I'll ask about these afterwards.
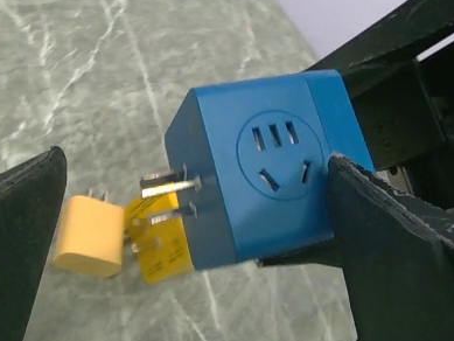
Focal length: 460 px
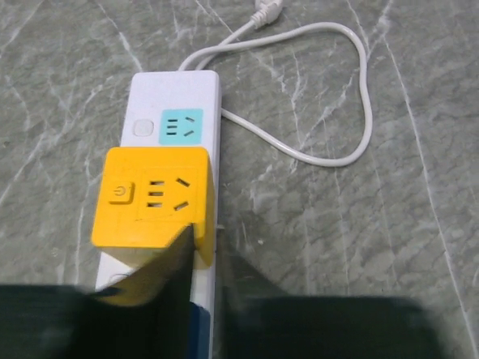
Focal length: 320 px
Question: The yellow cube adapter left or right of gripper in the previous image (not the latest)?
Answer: left

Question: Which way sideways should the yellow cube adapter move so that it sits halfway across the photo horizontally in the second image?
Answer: right

